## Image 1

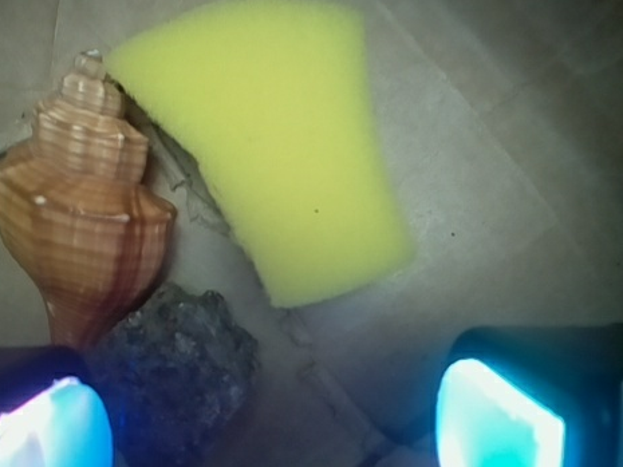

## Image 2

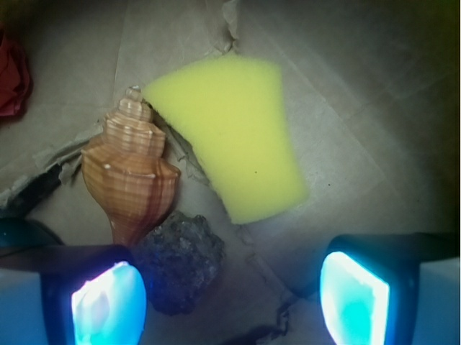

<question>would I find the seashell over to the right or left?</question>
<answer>left</answer>
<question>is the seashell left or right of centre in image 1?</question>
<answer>left</answer>
